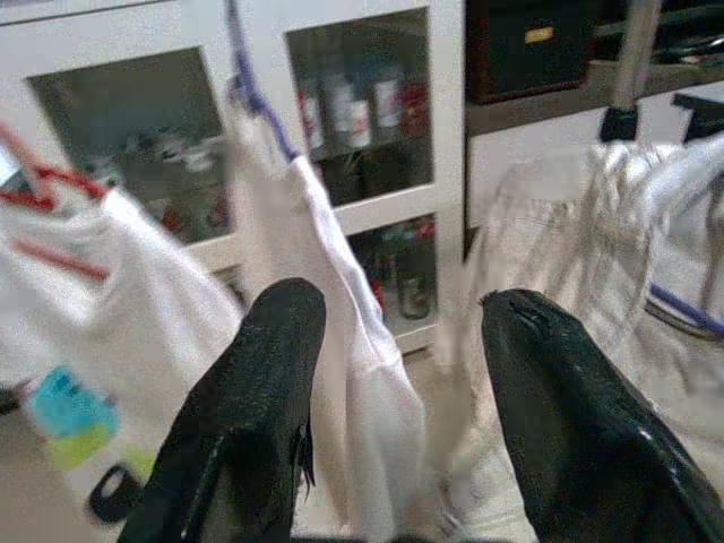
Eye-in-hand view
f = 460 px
**Quick one: how much further out is the spot at (408,238) than the spot at (529,309)?**
38.4 inches

**The spot at (403,76): more than 44 inches from the lens or not?**
no

**From this vantage point, how far off is the spot at (463,134)?**
36.9 inches

**What's the camera's distance to the spot at (451,205)?**
38.8 inches

**Please identify which of the spot at (352,285) and the spot at (441,283) is nearest the camera.**
the spot at (352,285)

